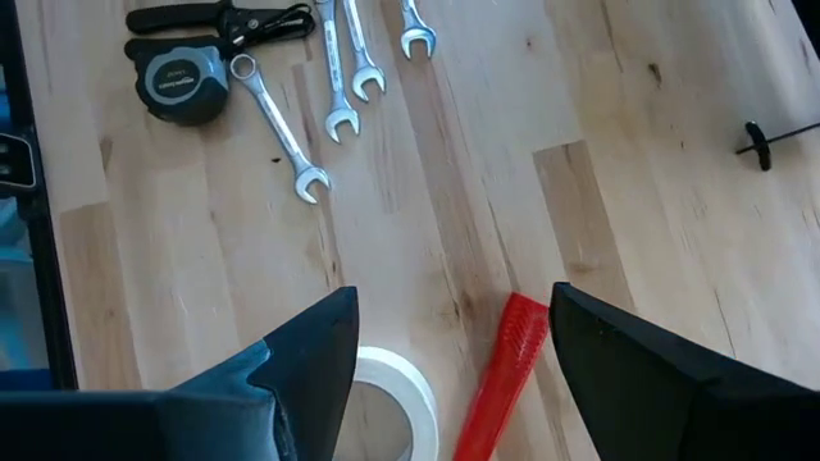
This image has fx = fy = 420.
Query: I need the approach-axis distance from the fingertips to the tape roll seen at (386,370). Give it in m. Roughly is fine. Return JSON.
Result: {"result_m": 0.14}
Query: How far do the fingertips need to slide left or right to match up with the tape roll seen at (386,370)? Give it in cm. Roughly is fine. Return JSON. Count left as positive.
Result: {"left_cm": 3}
